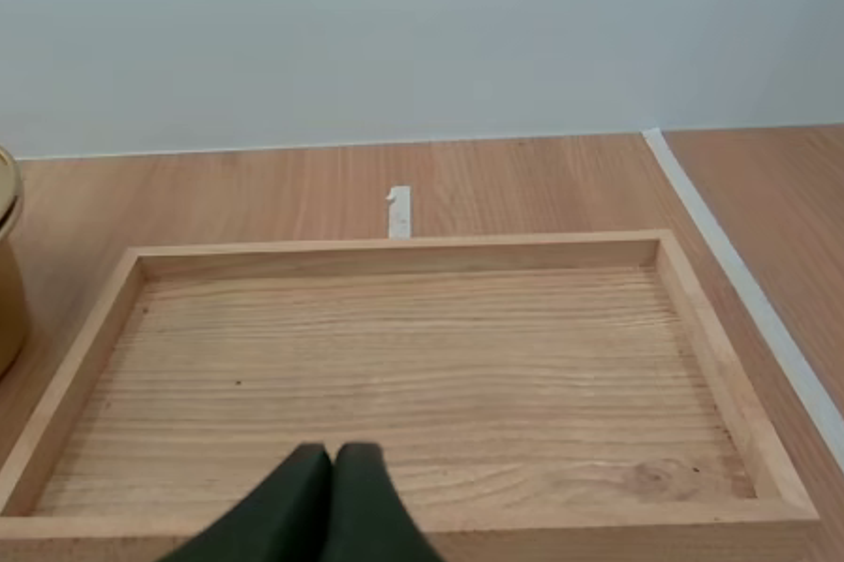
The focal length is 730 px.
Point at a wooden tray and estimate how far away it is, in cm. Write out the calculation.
Pixel: (553, 393)
Endpoints: (31, 420), (756, 397)
Size in pixels = √((756 − 31)² + (420 − 397)²) = 725 px
Real size ≈ 26.1 cm
Depth = focal length × real size ÷ size in pixels = 730 × 26.1 ÷ 725 = 26.3 cm
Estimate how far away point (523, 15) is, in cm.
43.6
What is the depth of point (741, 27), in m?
0.44
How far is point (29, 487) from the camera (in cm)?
24.9
